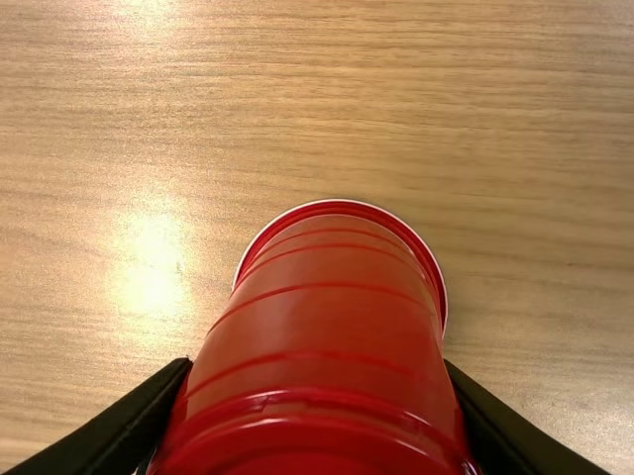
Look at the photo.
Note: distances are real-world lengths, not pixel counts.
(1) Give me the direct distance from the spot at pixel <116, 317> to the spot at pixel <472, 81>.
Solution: It comes to 18.7 centimeters.
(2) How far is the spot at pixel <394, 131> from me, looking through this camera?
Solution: Depth: 15.5 centimeters.
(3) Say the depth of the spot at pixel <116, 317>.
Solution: The spot at pixel <116, 317> sits about 18.2 centimeters away.
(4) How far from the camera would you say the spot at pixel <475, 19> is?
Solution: Close to 14.4 centimeters.
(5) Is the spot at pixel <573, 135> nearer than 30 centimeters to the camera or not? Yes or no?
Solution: Yes.
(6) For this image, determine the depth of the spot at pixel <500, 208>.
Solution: Its depth is about 15.9 centimeters.
